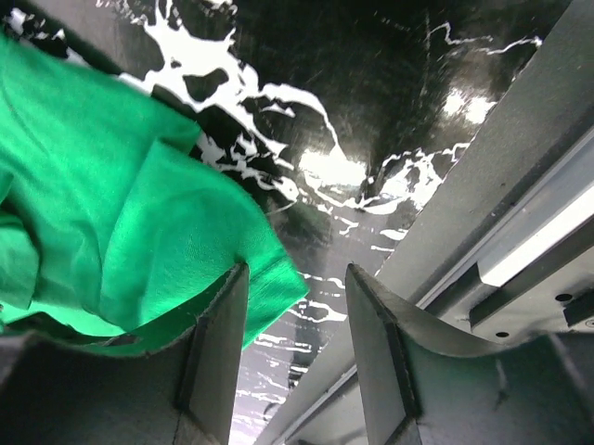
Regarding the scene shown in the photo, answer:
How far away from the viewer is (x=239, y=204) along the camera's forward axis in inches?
5.69

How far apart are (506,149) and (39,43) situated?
169 mm

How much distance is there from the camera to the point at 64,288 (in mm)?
232

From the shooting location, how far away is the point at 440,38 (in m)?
0.096

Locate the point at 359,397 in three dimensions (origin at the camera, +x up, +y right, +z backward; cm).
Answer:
(-15.2, 5.2, -32.1)

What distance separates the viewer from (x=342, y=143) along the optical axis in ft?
0.417

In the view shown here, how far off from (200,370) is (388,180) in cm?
9.2

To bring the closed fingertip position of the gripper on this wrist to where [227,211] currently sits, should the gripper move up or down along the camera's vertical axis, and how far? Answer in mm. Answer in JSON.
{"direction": "up", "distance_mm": 25}

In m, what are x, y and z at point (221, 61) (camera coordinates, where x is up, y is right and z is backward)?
(0.052, -0.025, -0.113)

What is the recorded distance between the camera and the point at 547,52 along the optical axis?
0.107 meters

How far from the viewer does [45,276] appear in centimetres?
22.9

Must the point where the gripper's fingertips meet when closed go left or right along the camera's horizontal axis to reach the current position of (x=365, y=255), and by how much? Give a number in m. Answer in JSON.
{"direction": "right", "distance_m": 0.032}

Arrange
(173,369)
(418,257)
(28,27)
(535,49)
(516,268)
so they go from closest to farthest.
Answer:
(173,369)
(535,49)
(28,27)
(516,268)
(418,257)

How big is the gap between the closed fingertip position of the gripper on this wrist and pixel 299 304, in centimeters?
7.4

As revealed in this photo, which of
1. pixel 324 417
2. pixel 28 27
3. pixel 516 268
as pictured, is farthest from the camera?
pixel 324 417

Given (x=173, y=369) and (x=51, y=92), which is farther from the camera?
(x=51, y=92)

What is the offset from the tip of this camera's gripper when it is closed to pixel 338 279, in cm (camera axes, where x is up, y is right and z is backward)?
(-0.8, 2.1, -4.1)

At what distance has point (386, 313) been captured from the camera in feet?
0.309

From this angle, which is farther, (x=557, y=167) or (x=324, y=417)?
(x=324, y=417)

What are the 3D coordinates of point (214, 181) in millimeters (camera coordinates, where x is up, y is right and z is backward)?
(17, -33, -140)

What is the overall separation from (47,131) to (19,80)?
21mm

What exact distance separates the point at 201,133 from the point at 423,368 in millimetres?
111

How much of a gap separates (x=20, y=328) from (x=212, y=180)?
6.49 inches

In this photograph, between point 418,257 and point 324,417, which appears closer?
point 418,257

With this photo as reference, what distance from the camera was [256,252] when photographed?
156mm

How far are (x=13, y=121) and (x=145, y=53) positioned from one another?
68mm

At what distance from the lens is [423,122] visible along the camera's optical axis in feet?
0.379
